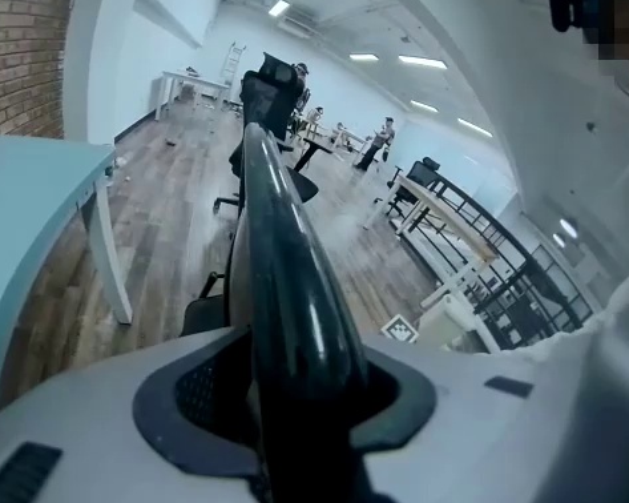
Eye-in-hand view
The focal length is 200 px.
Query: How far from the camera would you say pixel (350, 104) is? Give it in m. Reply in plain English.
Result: That's 5.11 m.
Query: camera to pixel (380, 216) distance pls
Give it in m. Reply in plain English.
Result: 3.25 m from the camera.
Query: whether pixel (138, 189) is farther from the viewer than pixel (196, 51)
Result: no
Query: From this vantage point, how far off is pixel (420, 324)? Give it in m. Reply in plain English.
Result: That's 1.56 m.
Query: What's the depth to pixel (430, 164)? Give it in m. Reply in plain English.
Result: About 3.26 m.
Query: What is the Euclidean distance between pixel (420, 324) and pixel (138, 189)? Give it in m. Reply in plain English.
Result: 2.46 m
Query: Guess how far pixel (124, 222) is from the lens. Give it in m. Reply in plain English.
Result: About 0.91 m.
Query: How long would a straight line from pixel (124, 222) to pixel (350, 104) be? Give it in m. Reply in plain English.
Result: Close to 6.38 m.
